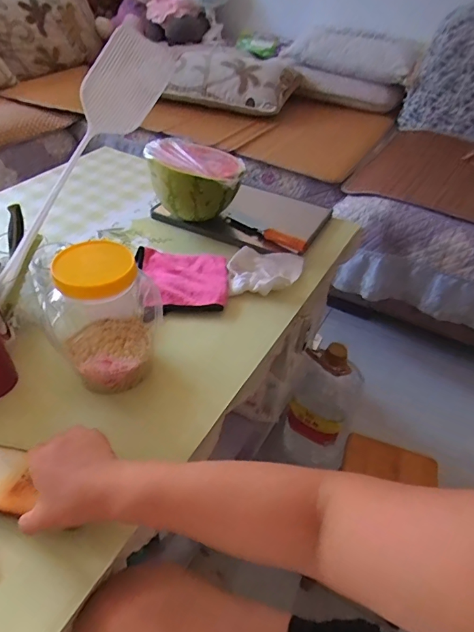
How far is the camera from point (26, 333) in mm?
670

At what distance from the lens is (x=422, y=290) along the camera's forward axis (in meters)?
1.226

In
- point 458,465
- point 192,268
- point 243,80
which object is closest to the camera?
point 192,268

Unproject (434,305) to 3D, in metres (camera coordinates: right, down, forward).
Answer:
(0.547, -0.028, 1.215)

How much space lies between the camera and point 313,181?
1.322 meters

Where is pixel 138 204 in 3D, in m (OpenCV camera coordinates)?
(-0.227, -0.258, 1.016)

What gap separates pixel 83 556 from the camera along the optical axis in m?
0.452

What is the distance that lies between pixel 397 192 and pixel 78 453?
1.697 meters

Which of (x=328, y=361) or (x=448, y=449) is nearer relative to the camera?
(x=328, y=361)

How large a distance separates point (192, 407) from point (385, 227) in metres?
0.829

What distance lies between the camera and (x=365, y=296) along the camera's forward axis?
4.210ft

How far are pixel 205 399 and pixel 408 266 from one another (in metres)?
0.820

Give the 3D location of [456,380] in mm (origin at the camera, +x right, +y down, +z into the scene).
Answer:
(669, 198, 1337)

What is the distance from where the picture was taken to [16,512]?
46.6 centimetres

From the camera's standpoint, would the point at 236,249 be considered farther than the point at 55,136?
No

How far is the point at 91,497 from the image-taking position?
0.406 meters

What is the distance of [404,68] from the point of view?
1.483 meters

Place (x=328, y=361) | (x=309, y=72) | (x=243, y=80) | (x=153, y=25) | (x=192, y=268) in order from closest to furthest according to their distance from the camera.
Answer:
1. (x=192, y=268)
2. (x=328, y=361)
3. (x=243, y=80)
4. (x=309, y=72)
5. (x=153, y=25)

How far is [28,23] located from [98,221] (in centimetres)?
157.0

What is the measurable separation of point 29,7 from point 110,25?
1.293 ft

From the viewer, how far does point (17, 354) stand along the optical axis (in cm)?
64.9

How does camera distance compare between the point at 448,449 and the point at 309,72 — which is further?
the point at 309,72

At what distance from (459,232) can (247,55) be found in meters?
1.432
